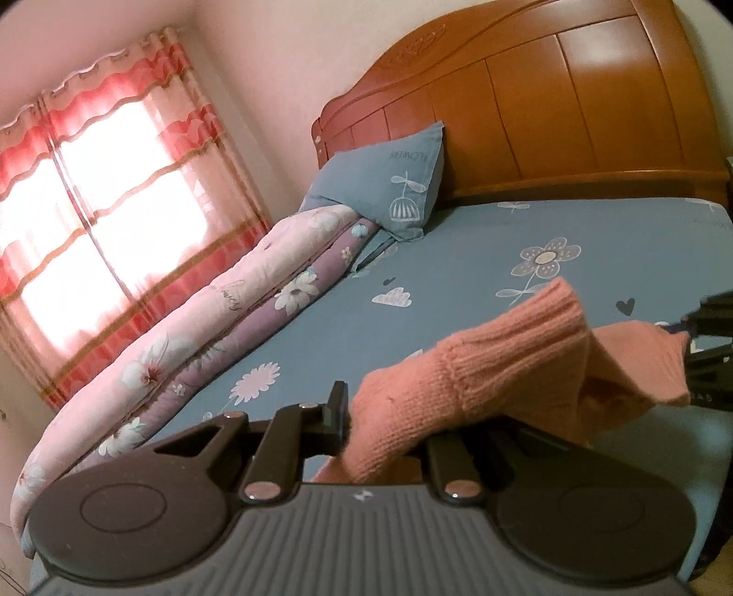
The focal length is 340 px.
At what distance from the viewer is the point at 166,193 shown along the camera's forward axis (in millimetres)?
1958

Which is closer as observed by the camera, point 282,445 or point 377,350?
point 282,445

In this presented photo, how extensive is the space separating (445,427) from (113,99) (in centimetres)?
275.9

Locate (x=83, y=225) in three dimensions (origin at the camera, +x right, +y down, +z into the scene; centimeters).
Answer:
(-182.7, -55.0, 162.4)

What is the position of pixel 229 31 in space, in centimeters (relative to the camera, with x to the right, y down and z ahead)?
(-90.0, -187.4, 159.5)

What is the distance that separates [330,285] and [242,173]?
1653 mm

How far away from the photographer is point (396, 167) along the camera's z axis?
1.056 meters

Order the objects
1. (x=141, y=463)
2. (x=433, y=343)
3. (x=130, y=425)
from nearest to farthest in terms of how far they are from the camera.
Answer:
(x=141, y=463)
(x=433, y=343)
(x=130, y=425)

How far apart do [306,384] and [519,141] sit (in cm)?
86.5

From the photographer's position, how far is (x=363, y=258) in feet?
3.643

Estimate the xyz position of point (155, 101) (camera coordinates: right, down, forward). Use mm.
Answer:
(-1470, -1481, 1760)

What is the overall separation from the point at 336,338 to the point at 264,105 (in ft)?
6.400

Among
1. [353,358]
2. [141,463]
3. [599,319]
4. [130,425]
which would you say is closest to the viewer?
[141,463]

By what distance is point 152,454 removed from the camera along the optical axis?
0.065 metres

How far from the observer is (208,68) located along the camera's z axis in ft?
6.358

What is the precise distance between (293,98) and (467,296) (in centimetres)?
170.1

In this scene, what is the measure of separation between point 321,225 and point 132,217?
1.611 metres

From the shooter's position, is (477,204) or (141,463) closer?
(141,463)

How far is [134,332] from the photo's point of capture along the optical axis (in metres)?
1.915

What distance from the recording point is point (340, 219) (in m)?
1.127

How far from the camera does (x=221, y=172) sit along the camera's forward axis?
7.025ft

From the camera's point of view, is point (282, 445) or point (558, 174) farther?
point (558, 174)

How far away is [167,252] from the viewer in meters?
2.026
